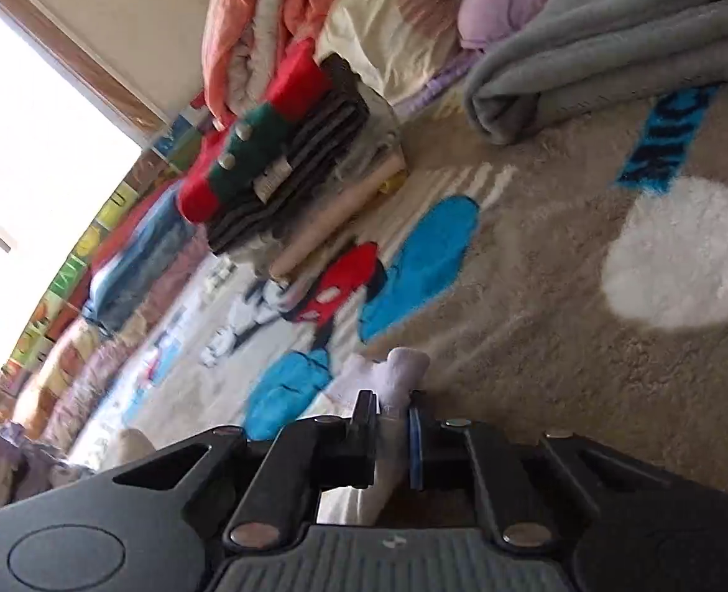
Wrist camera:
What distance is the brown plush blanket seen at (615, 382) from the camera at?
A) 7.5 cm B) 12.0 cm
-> B) 12.0 cm
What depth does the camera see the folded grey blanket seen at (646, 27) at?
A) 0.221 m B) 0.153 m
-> B) 0.153 m
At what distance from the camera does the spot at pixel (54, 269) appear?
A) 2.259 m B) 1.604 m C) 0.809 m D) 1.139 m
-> B) 1.604 m
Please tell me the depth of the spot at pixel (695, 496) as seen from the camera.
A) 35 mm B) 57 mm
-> B) 57 mm
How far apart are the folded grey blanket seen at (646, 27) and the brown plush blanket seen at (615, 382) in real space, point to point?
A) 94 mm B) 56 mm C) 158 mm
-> C) 158 mm
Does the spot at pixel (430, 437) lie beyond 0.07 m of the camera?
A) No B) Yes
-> B) Yes
